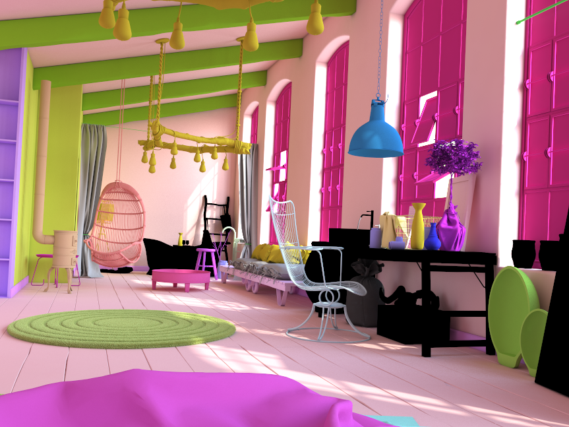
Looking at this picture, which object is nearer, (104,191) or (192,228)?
(104,191)

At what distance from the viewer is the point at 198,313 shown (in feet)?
21.0

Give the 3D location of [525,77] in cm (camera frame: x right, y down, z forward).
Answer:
(200, -113, 482)

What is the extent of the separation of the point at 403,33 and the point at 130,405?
6218 millimetres

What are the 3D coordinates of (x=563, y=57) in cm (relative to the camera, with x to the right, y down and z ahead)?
(214, -120, 446)

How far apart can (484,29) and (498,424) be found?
3522 mm

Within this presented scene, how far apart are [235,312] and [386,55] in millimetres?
3412

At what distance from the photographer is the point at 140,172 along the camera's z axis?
1283 centimetres

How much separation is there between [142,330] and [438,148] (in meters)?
2.83

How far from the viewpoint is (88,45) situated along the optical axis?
25.4 ft

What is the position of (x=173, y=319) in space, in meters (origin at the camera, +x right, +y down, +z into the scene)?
(-1.04, 0.99, 5.49)

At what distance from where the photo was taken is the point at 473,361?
4.34 meters

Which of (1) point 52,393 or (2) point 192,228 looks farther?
(2) point 192,228

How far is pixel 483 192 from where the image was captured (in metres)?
4.93

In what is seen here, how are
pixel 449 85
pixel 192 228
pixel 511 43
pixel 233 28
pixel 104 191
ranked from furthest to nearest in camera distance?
pixel 192 228 → pixel 104 191 → pixel 233 28 → pixel 449 85 → pixel 511 43

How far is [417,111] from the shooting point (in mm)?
6443

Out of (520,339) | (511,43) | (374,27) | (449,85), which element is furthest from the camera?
(374,27)

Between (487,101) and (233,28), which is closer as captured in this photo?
(487,101)

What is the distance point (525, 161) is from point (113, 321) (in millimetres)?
3774

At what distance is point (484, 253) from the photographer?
462 centimetres

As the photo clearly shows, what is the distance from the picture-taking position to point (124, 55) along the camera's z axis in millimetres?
8531

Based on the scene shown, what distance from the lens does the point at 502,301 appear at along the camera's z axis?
4.42 metres

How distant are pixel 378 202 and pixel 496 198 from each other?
2079mm
